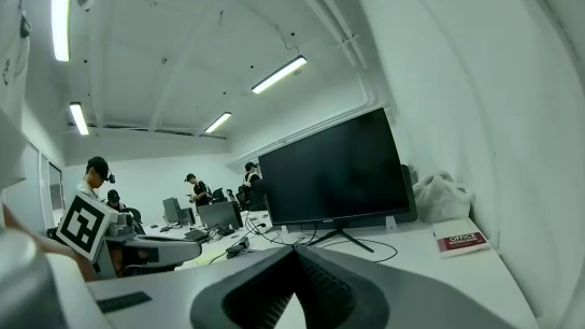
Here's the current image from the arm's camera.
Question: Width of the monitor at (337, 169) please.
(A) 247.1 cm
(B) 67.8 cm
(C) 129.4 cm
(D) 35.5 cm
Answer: D

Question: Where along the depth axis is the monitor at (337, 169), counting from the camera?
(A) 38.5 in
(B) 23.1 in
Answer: B

